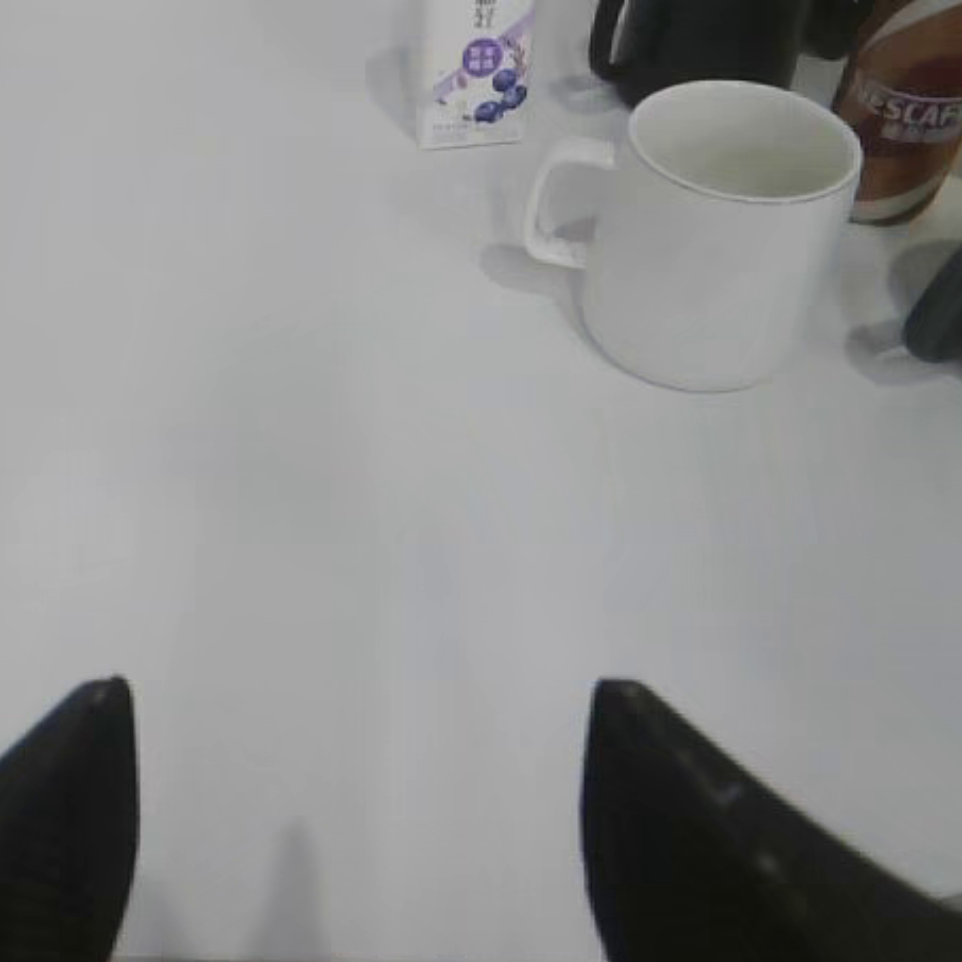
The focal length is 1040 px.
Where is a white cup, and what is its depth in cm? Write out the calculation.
Pixel: (716, 168)
Edge pixels: (625, 368), (737, 84)
Span in the image = √((737 - 625)² + (368 - 84)²) = 305 px
True span ≈ 11.4 cm
Depth = focal length × true span / span in the image = 1040 × 11.4 / 305 = 38.9 cm
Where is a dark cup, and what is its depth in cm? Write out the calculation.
Pixel: (674, 41)
Edge pixels: (591, 53), (799, 53)
Span in the image = 799 - 591 = 208 px
True span ≈ 10.2 cm
Depth = focal length × true span / span in the image = 1040 × 10.2 / 208 = 51.0 cm
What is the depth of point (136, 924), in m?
0.279
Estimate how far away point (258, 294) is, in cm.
45.5
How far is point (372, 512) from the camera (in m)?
0.371
